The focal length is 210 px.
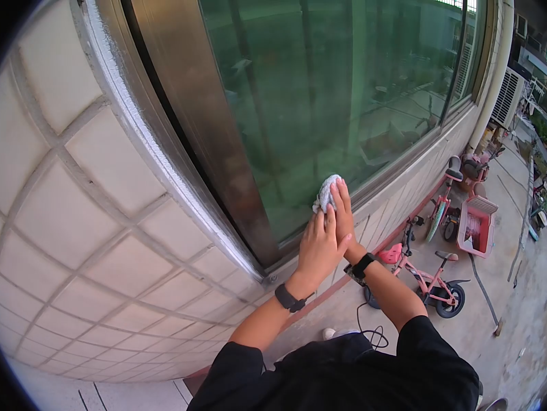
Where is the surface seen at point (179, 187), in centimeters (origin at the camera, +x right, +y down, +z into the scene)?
(-10.7, -2.0, 22.2)

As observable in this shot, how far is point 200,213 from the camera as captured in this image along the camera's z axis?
267 mm

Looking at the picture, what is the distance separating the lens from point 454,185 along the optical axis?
5.660 ft

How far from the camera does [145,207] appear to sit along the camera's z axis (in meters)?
0.17

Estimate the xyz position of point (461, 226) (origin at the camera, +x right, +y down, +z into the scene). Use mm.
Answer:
(1557, 169, 1216)

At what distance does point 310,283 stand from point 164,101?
14.22 inches

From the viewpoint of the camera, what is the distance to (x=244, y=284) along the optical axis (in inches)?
16.48

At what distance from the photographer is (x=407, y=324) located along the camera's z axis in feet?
0.94

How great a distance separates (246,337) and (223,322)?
222 mm

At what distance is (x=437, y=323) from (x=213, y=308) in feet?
5.45

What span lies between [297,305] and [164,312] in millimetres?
250

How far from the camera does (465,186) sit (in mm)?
1510

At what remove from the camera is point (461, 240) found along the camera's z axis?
1180 millimetres

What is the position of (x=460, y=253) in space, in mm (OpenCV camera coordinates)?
(1807, 465, 1397)

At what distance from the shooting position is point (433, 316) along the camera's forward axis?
3.515 feet

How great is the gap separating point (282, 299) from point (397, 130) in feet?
6.84

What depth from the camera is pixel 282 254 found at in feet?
1.79
